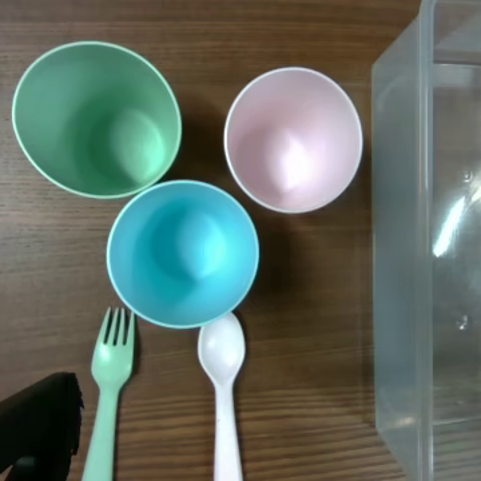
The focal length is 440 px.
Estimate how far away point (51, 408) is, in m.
0.084
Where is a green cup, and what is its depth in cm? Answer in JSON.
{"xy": [95, 111], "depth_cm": 27.1}
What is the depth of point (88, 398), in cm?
29.6
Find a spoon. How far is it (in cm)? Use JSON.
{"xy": [219, 338], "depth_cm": 30.7}
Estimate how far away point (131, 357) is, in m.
0.293
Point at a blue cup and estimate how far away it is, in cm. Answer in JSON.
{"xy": [185, 249], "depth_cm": 30.0}
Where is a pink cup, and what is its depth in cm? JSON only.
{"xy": [294, 140], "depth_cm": 31.1}
